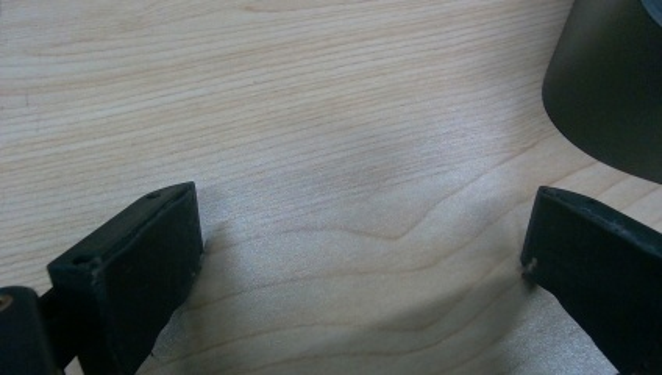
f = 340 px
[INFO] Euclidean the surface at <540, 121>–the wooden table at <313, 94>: 104 mm
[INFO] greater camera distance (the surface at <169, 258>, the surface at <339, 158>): the surface at <339, 158>
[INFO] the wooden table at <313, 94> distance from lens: 155 mm
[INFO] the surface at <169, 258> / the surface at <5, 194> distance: 105 mm
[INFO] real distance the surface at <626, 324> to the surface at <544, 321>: 59 mm
